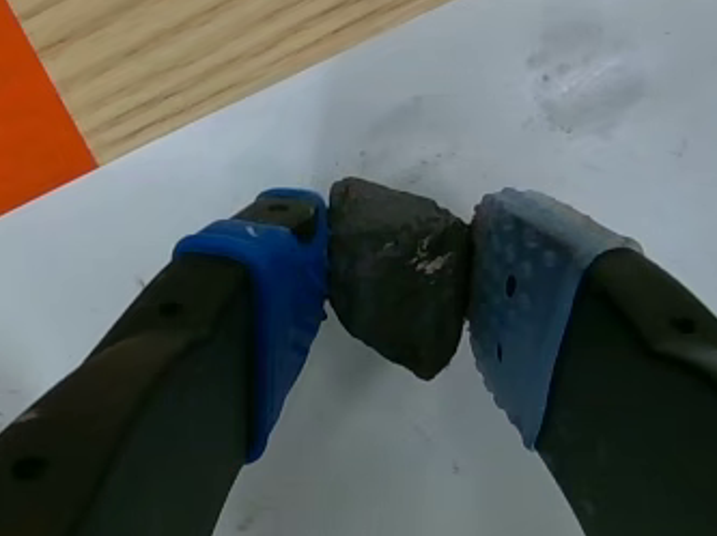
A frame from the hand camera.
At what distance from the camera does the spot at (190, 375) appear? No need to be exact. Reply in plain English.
The spot at (190, 375) is at a depth of 4 inches.
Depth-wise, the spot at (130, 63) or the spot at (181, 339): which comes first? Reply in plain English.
Comparing how far the spot at (130, 63) and the spot at (181, 339) are from the camera, the nearer is the spot at (181, 339).
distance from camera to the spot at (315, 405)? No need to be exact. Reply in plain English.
The spot at (315, 405) lies at roughly 5 inches from the camera.
